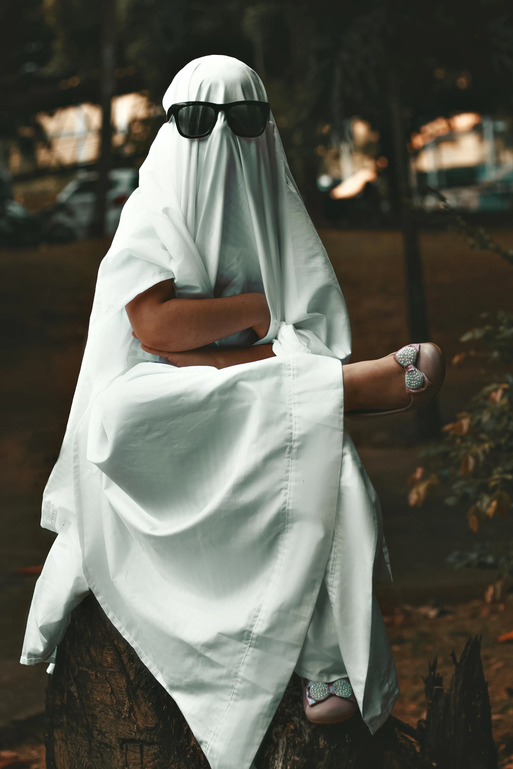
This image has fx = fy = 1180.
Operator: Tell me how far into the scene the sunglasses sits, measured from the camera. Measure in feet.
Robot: 5.3
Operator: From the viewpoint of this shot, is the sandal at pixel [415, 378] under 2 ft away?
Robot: No.
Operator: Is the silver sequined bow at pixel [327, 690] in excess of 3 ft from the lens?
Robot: Yes.
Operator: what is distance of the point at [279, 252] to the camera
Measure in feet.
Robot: 5.5
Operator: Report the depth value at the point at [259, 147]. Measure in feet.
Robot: 5.4
